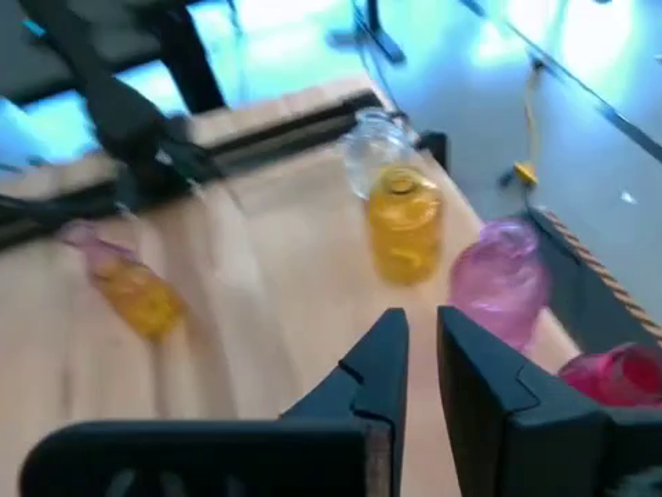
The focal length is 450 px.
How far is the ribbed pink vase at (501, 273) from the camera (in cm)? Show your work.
Real size: about 5.6 cm
Edges: (467, 249), (545, 303)
Apparent size = sqrt((545 - 467)^2 + (303 - 249)^2) = 95 px
Distance = focal length * real size / apparent size = 450 * 5.6 / 95 = 26.5 cm
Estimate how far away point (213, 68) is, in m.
0.98
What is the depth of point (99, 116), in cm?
55.6
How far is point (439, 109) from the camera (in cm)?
216.8
